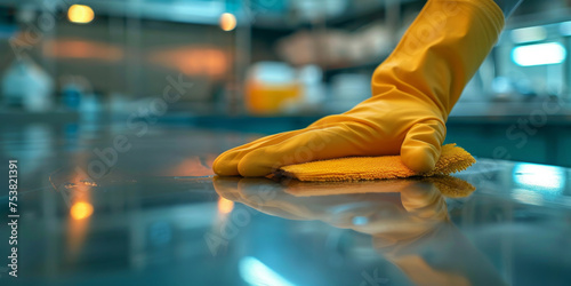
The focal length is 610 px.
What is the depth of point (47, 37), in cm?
138.6
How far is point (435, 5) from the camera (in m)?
0.465
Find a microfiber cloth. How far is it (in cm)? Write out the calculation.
Location: (376, 167)
Edge pixels: (280, 172), (474, 160)
Size in pixels = sqrt((474 - 280)**2 + (172 - 160)**2) = 194 px
True size ~ 13.9 cm
Depth = focal length * true size / size in pixels = 610 * 13.9 / 194 = 43.7 cm
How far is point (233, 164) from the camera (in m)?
0.448
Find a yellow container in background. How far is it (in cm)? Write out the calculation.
Location: (271, 88)
Edge pixels: (246, 103), (295, 76)
Size in pixels = sqrt((295 - 246)**2 + (103 - 76)**2) = 56 px
True size ~ 13.1 cm
Depth = focal length * true size / size in pixels = 610 * 13.1 / 56 = 142.7 cm
